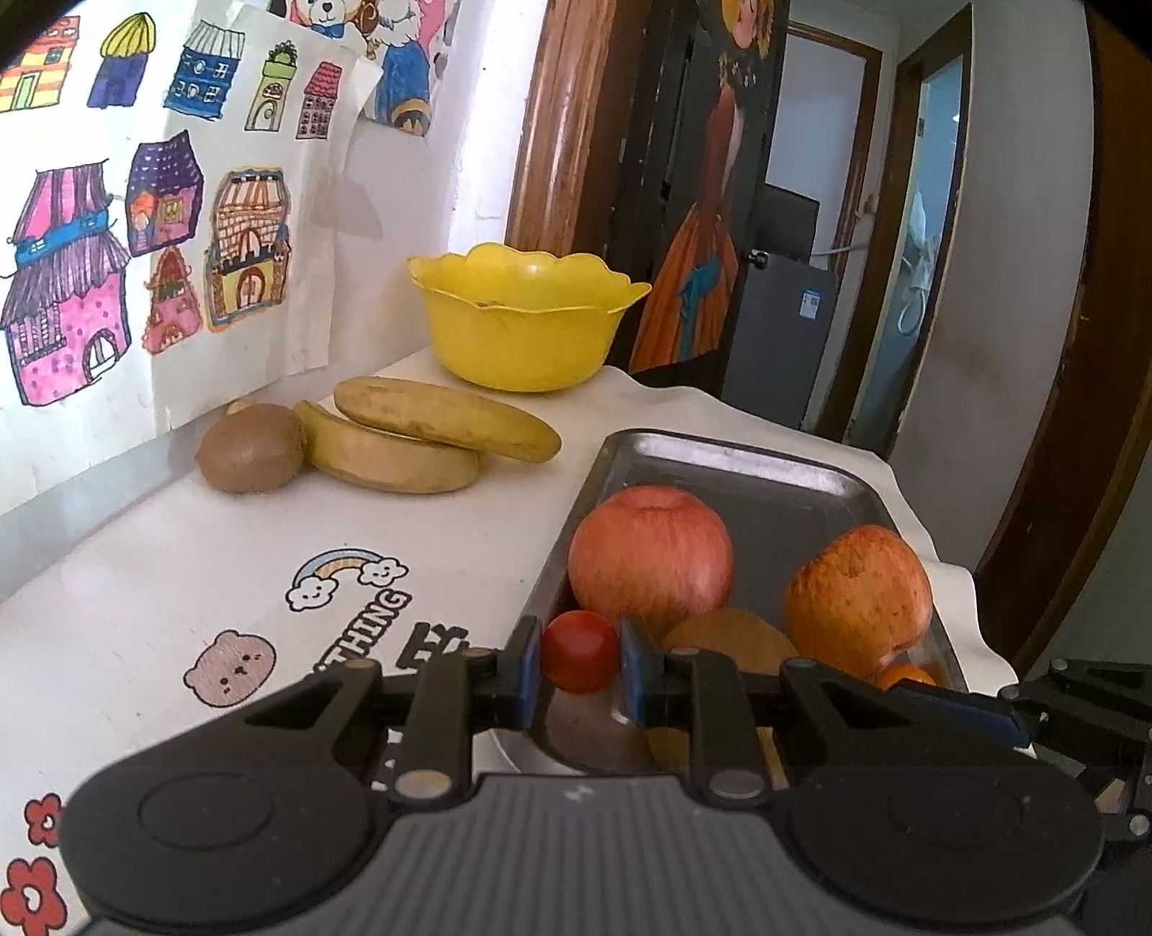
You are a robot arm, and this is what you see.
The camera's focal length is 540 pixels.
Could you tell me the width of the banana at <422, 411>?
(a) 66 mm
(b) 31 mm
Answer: (b) 31 mm
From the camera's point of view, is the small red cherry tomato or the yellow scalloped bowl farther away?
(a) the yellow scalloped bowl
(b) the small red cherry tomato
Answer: (a) the yellow scalloped bowl
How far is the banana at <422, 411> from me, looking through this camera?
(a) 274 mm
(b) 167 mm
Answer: (a) 274 mm
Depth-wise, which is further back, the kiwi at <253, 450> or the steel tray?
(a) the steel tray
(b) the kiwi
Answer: (a) the steel tray
